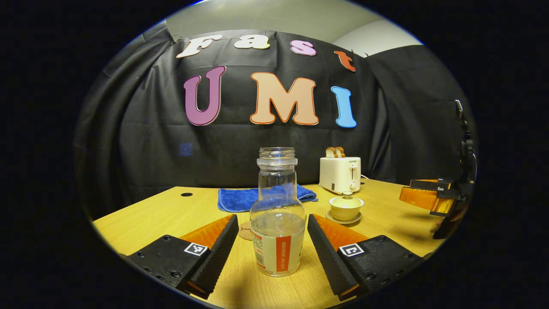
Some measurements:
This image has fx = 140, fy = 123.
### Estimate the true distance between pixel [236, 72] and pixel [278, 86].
around 9.8 in

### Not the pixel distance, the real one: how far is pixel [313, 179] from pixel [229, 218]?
around 23.4 in

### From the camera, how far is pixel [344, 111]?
around 27.3 in

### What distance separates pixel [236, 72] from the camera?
around 22.8 in

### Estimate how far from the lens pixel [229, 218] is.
around 5.3 in

